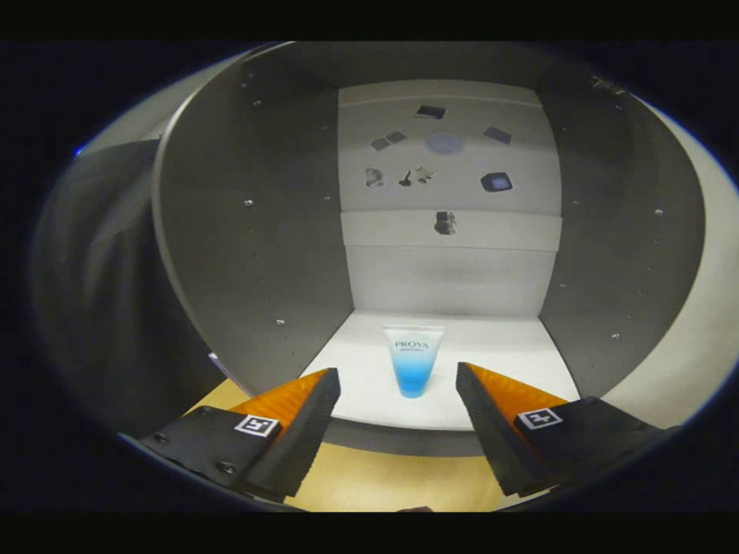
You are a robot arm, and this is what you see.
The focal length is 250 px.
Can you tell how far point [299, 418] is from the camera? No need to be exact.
0.09 meters.
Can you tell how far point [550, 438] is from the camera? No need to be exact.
0.05 meters.
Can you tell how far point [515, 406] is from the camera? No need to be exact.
0.08 meters.
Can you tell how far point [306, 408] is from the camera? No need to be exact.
0.10 meters.
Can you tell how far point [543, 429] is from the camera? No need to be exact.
0.06 meters.
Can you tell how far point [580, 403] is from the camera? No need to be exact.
0.06 meters.
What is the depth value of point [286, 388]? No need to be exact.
0.12 meters.
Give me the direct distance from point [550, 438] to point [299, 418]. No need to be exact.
0.10 meters.
